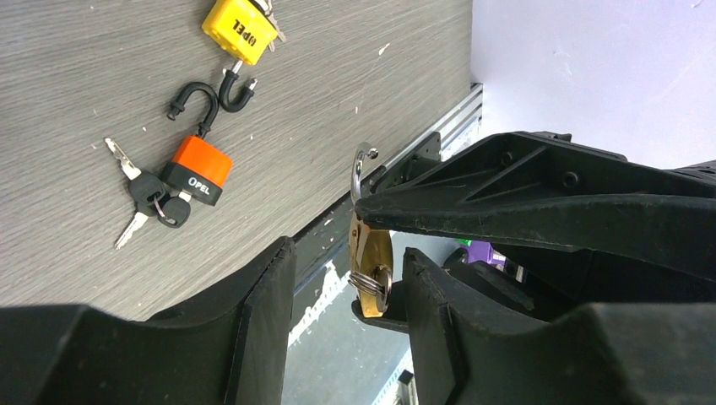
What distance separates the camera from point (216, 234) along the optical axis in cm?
33.8

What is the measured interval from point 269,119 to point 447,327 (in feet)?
1.036

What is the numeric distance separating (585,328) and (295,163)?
37.6 cm

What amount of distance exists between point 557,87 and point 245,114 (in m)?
0.604

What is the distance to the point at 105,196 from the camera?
255 mm

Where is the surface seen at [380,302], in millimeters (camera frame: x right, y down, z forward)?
(8, 37, 137)

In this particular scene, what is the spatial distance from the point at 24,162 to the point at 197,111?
11.6 cm

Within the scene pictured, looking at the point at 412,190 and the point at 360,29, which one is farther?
the point at 360,29

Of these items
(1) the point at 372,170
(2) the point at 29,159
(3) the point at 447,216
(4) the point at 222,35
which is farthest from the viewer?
(1) the point at 372,170

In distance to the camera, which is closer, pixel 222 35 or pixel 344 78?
pixel 222 35

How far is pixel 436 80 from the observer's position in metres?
0.605

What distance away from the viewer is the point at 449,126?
27.16 inches

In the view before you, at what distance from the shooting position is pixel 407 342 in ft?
2.597

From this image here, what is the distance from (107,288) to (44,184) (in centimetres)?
8.9

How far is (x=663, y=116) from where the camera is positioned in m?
0.604

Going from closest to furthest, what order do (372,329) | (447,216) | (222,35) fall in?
1. (447,216)
2. (222,35)
3. (372,329)

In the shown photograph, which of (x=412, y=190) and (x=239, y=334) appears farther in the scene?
(x=412, y=190)

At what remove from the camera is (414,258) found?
12.3 cm

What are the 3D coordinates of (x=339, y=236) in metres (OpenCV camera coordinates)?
(-0.024, 0.045, 0.491)

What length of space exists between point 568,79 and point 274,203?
0.590 metres

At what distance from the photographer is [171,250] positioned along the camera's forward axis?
0.305 m

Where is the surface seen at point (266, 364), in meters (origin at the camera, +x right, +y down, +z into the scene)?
(-0.024, 0.043, 0.096)

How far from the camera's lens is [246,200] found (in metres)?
0.355
